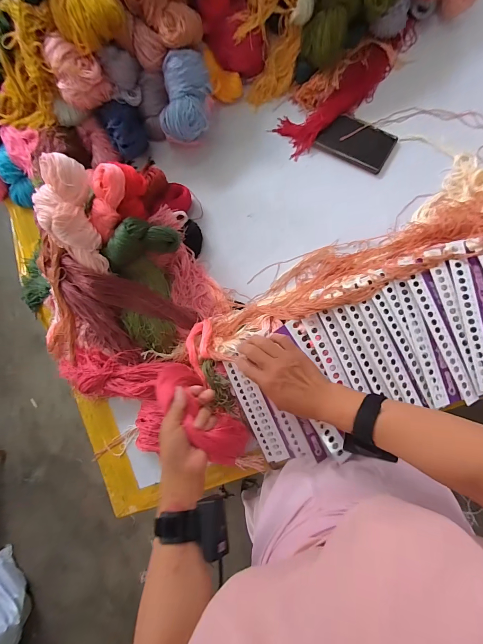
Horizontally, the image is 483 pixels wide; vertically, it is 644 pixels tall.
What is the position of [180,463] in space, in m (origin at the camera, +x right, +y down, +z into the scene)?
(-0.085, 0.203, 0.406)

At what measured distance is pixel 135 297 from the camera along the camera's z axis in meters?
0.587

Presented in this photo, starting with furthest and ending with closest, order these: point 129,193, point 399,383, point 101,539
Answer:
point 101,539 > point 129,193 > point 399,383

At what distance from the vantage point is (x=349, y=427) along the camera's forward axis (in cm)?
36.6

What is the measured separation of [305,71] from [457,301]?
525 millimetres

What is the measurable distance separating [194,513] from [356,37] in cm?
87.3

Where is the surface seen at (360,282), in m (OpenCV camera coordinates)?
(0.195, -0.059, 0.492)

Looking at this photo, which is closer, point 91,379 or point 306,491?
point 306,491

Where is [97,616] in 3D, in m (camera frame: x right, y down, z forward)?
(-0.796, 1.640, 1.511)

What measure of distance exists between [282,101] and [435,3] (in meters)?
0.311

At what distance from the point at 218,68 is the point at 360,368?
0.656m

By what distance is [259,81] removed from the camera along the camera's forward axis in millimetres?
670

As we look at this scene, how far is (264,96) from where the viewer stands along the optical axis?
0.668 metres

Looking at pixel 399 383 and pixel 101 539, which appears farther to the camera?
pixel 101 539

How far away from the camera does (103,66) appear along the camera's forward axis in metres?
0.604

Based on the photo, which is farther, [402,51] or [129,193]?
[402,51]

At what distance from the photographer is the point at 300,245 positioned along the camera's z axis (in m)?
0.656

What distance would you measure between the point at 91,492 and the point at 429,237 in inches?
70.34

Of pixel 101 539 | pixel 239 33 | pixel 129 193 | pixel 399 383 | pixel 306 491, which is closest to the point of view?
pixel 306 491

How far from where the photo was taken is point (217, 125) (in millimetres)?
685

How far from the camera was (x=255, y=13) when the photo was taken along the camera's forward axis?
1.997 feet

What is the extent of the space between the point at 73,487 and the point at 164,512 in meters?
1.496

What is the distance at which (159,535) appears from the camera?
1.189 ft
